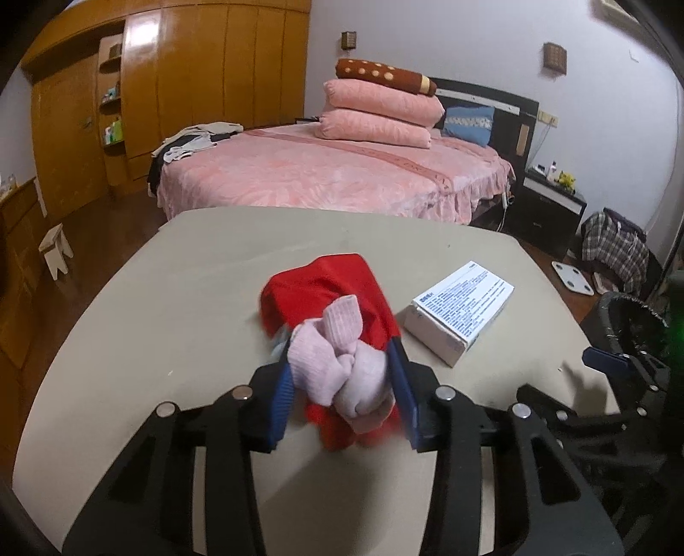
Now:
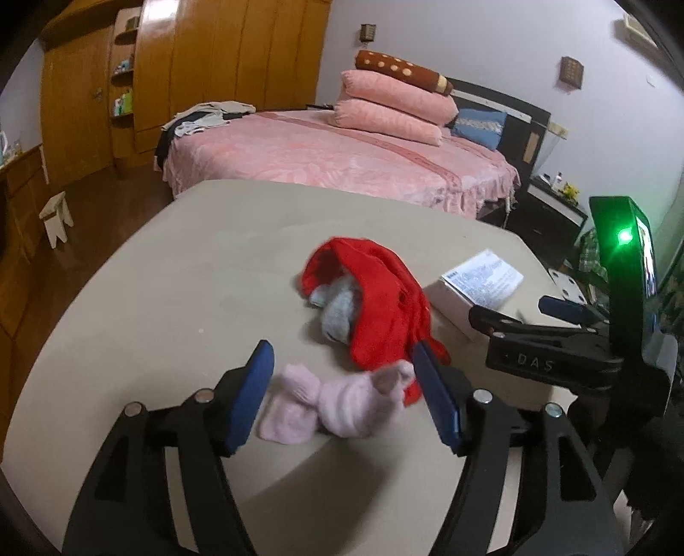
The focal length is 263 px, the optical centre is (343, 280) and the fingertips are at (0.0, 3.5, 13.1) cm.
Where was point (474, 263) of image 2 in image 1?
[454, 279]
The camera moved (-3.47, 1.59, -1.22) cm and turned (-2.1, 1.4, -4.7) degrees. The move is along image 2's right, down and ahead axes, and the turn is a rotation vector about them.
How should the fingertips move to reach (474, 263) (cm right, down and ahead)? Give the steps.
Match in image 1: (454, 279)
Lens distortion: too large to triangulate
Estimated depth ~ 23.5 cm
Right of the camera ~ 12.8 cm
Down from the camera ~ -1.7 cm
Offset = (right, down, depth) - fingertips = (12.8, -1.7, 23.5) - (0.0, 3.5, 13.1) = (12.8, -5.2, 10.4) cm
Between the fingers? no
